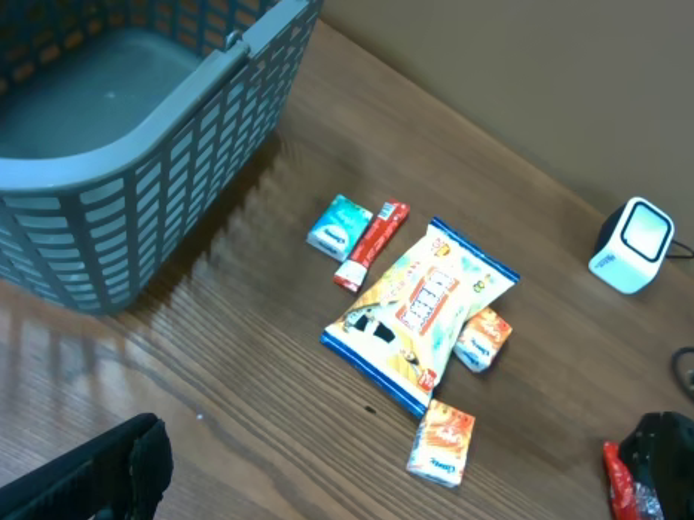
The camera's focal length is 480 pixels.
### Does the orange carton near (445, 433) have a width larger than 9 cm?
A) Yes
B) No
B)

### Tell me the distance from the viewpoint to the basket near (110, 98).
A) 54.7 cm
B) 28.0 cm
A)

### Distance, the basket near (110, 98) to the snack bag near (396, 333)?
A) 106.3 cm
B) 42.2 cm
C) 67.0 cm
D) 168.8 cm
B)

